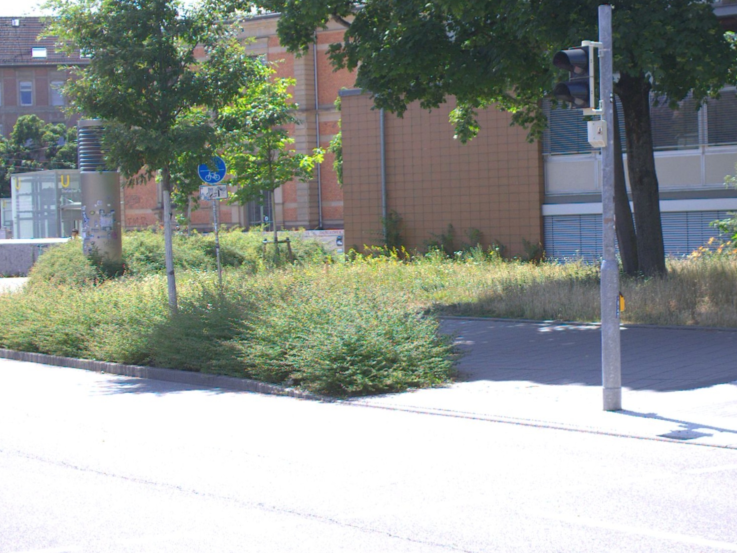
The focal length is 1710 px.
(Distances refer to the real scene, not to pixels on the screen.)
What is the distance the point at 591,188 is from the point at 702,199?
9.98 ft

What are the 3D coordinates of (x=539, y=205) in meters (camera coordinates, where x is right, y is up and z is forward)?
(4.17, 1.73, 41.70)

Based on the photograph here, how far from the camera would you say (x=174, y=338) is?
20345 millimetres

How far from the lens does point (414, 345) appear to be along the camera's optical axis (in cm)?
1808

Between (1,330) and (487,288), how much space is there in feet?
27.4

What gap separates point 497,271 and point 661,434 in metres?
21.1

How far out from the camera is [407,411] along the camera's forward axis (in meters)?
16.0

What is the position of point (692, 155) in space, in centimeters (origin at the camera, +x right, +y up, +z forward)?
(742, 276, 3914)

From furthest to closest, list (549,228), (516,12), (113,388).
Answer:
1. (549,228)
2. (516,12)
3. (113,388)

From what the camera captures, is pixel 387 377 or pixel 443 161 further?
pixel 443 161

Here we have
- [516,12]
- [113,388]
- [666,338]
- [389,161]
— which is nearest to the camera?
[113,388]

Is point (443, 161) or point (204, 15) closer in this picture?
point (204, 15)

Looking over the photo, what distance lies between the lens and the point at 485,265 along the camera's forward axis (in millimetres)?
35983

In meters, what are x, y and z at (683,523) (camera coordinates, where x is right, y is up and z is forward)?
(1.76, -1.37, 9.52)

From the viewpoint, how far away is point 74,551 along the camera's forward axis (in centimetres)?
879

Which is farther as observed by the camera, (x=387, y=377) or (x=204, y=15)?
(x=204, y=15)

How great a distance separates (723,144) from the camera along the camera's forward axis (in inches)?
1518

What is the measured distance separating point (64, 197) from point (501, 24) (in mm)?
49266

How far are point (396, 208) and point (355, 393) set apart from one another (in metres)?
27.6

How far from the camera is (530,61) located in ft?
86.6

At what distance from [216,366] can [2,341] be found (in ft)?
25.0

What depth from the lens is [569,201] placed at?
41441 mm

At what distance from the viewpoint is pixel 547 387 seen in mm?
17198
